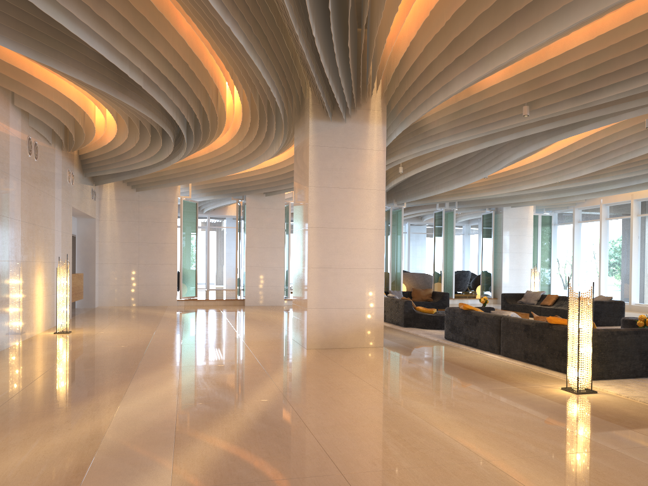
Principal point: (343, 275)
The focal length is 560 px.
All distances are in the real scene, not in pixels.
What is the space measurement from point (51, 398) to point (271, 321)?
25.2 ft

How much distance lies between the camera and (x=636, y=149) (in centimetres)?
1067

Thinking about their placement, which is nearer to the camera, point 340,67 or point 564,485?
point 564,485

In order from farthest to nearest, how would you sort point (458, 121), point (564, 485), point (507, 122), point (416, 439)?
point (458, 121) > point (507, 122) > point (416, 439) > point (564, 485)

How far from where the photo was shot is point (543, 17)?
5162 mm

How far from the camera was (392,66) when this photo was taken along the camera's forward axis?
774 centimetres

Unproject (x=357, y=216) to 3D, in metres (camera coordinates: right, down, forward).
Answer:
(0.23, -0.92, 8.81)

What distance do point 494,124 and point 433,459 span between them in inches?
262

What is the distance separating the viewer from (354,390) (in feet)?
18.9

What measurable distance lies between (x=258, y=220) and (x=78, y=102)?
878cm

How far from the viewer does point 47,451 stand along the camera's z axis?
149 inches

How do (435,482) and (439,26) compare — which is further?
(439,26)

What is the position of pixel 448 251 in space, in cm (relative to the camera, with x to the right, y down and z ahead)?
(384, -87, 2044)

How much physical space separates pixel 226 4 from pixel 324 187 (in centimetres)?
386

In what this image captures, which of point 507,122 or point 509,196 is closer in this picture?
point 507,122

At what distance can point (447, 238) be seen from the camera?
20528 mm

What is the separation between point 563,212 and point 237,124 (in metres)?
14.5

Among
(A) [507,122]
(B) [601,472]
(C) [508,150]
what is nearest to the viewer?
(B) [601,472]

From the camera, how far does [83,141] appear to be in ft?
41.6

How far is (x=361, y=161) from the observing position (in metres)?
8.81

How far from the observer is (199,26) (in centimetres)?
629

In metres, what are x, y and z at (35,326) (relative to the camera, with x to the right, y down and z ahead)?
(-5.46, 0.90, 9.95)

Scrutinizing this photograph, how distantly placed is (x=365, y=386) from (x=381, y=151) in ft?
14.2
